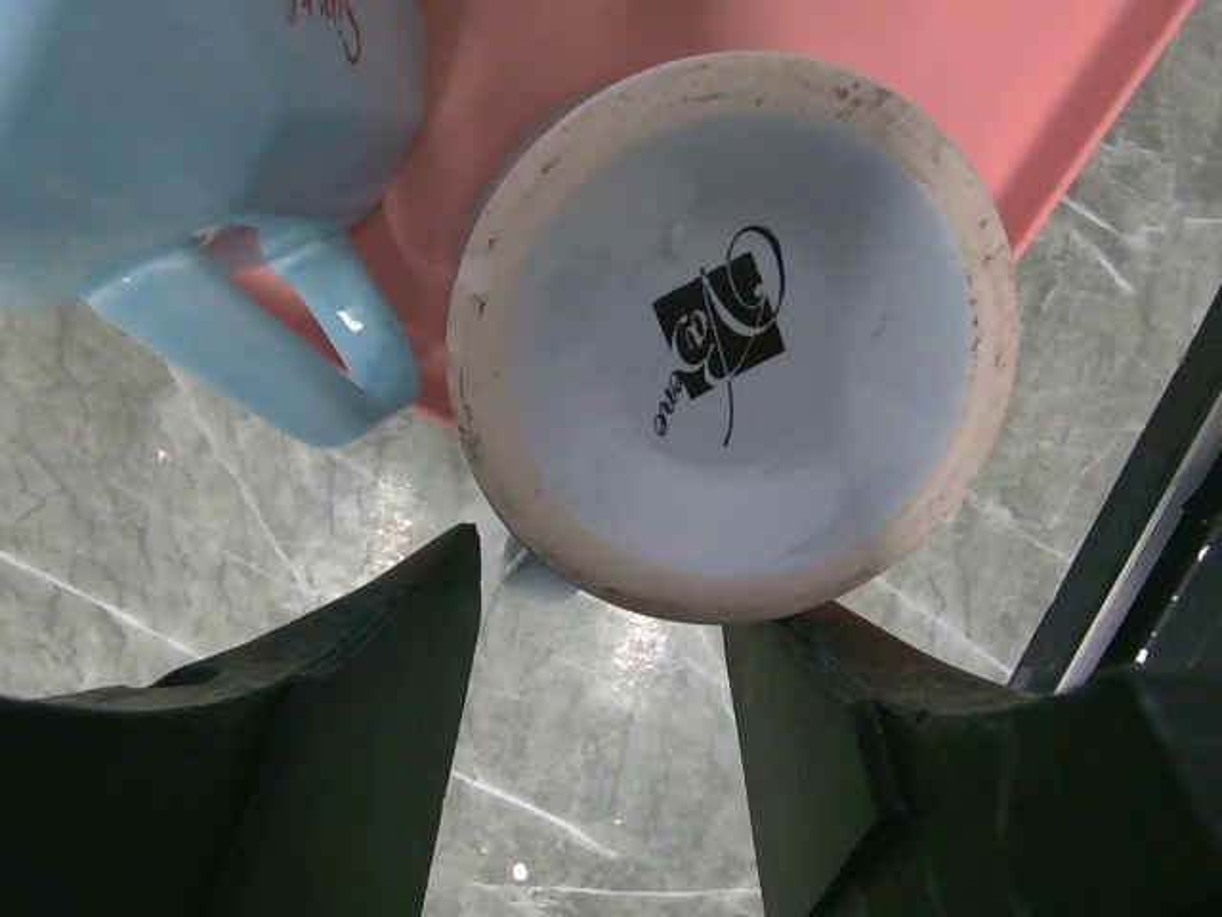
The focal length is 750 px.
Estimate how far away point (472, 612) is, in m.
0.139
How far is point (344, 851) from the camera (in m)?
0.079
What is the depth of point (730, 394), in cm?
8.9
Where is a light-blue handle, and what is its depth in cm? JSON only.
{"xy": [176, 300], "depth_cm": 9.2}
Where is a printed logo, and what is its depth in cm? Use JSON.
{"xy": [718, 319], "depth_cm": 8.6}
